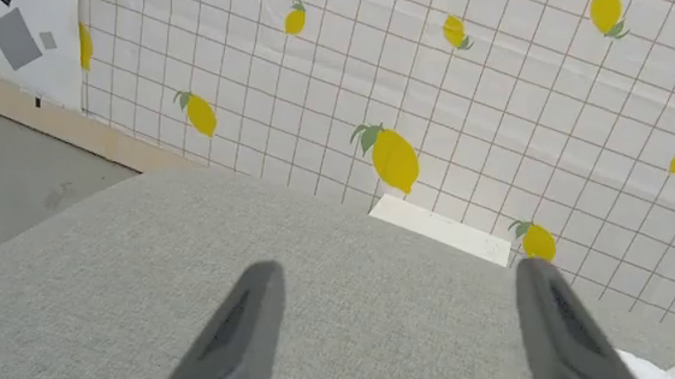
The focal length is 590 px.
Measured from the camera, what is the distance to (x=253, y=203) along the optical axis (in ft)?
1.324

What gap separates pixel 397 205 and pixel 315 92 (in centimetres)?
21.3

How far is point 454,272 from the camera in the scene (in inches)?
14.65

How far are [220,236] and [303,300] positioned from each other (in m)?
0.073

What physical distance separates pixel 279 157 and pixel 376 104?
0.191 meters

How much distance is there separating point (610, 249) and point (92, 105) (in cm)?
89.6

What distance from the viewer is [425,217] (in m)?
0.905

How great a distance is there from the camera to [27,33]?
107.1 centimetres

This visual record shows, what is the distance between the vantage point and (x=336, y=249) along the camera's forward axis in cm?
36.7

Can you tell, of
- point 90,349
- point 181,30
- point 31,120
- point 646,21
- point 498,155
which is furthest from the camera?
point 31,120

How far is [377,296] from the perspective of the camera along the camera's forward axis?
325 millimetres

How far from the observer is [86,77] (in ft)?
3.490

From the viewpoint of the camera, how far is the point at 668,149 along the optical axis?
0.776m

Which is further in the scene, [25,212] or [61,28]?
[61,28]

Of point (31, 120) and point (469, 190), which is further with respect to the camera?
point (31, 120)

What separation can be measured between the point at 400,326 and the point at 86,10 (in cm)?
91.3

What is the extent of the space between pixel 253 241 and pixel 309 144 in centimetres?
61.7

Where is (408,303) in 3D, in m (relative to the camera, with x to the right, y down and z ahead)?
(0.039, 0.063, 0.325)

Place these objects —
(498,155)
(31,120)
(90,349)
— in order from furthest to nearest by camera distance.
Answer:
(31,120) > (498,155) > (90,349)

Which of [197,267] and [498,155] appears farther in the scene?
[498,155]

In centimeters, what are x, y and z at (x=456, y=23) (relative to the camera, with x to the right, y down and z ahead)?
(16.2, -22.7, 82.0)

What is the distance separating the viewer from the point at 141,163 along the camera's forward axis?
107.6 cm

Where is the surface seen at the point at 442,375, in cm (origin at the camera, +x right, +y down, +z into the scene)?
(5.0, 8.9, 27.6)
